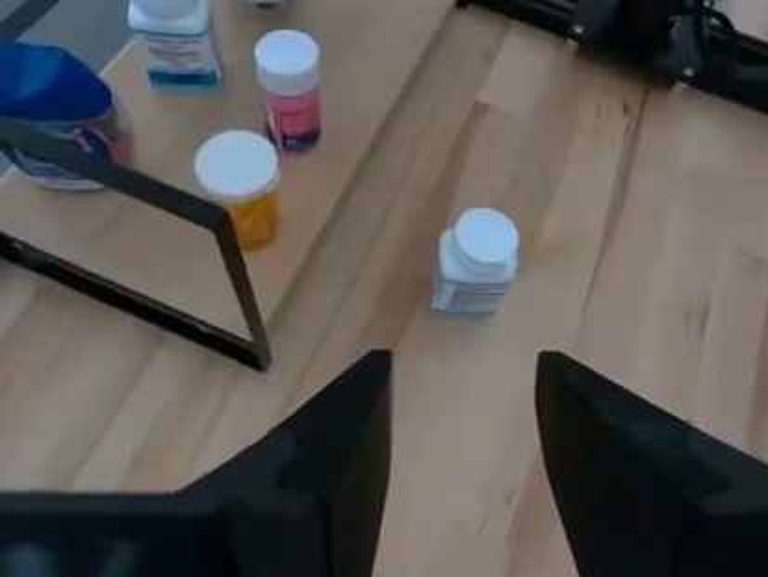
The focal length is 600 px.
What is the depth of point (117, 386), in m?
0.376
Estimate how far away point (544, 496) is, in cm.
37.8
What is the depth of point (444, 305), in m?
0.411
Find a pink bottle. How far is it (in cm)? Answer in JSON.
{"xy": [286, 51], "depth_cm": 35.8}
